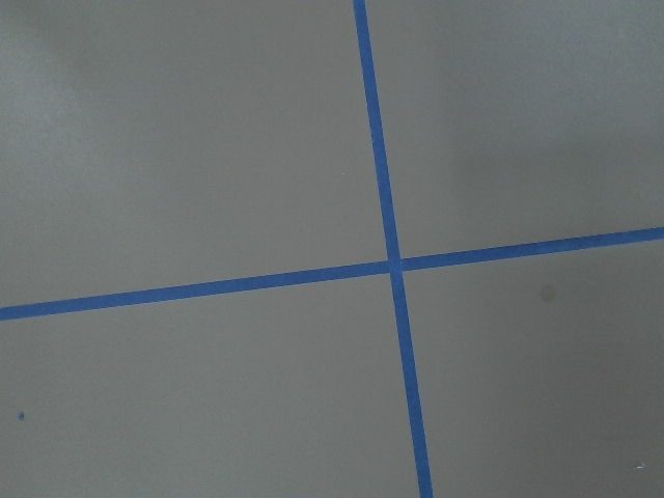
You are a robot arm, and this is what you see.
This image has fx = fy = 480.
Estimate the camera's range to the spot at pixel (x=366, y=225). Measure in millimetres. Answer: 389 mm.
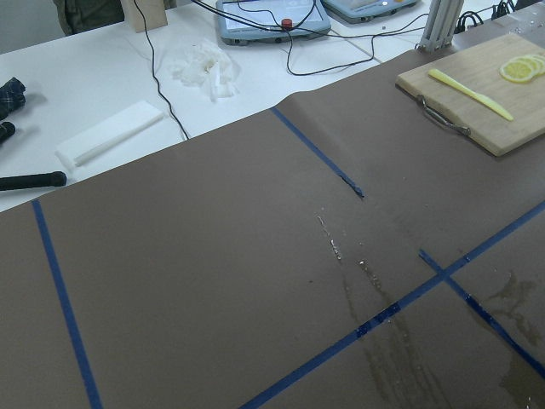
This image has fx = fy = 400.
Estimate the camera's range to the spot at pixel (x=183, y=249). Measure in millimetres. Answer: 516 mm.
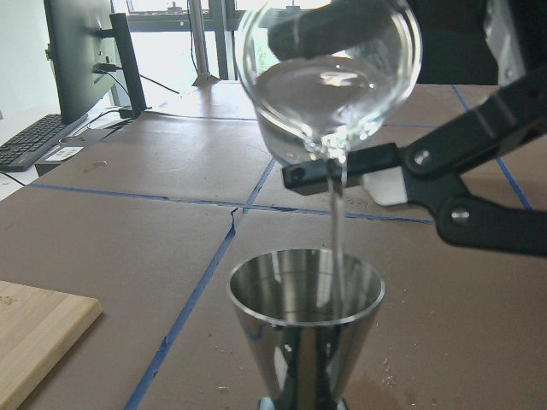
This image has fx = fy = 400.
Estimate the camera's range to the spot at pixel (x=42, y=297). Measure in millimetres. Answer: 412 mm.
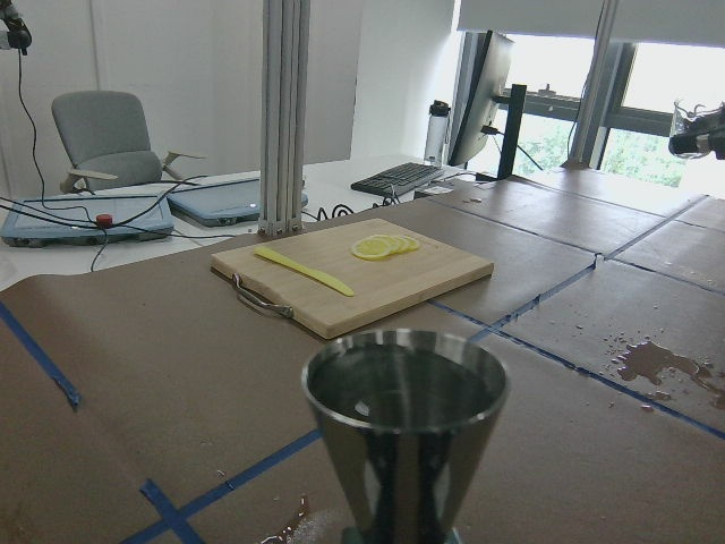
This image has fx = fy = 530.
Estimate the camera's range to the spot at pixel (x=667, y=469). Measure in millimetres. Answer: 429 mm.
